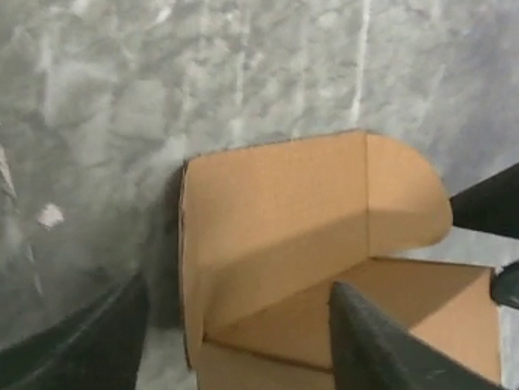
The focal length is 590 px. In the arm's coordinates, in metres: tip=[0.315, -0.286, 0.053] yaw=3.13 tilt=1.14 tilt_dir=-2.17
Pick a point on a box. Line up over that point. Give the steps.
Box: at (285, 219)
Going straight down, the gripper lands at: (138, 279)
Offset right in the image ~ 0.065 m
Offset up in the image ~ 0.018 m
Image right, in the arm's axes = (cos(yaw), sin(yaw)) = (cos(3.13), sin(3.13)) = (-1.000, 0.012)
Image up, in the arm's axes = (-sin(yaw), cos(yaw)) = (-0.012, -1.000)
Move = offset right * image right + offset up * image up = 0.065 * (-1.000, 0.012) + 0.018 * (-0.012, -1.000) = (-0.065, -0.017) m
Target = tip + move = (0.315, -0.286) + (-0.065, -0.017) = (0.250, -0.303) m
Length of the move = sqrt((-0.065)**2 + (-0.017)**2) = 0.067 m
Already lined up (within 0.02 m)? 0.067 >= 0.02, so no
